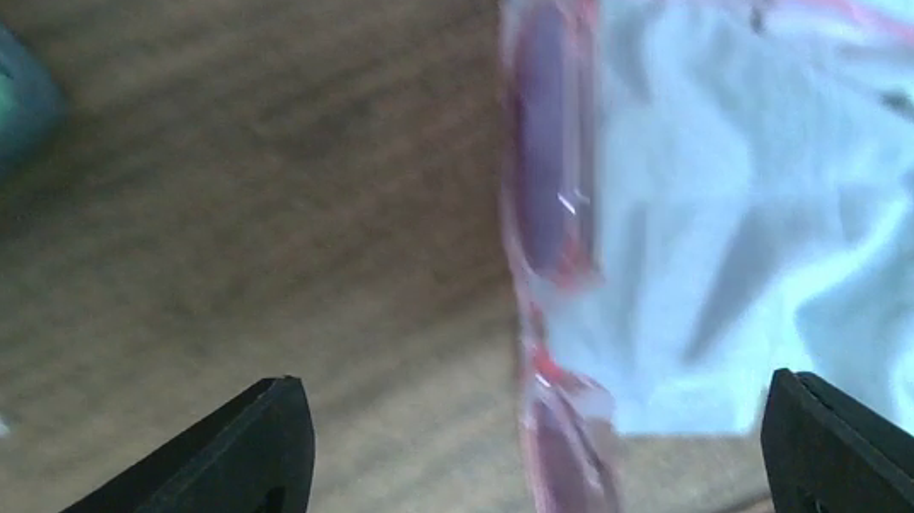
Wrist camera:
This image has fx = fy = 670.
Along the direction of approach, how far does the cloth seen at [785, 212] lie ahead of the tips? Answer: about 6.2 centimetres
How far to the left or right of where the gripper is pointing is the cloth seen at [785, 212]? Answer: 5.6 centimetres right
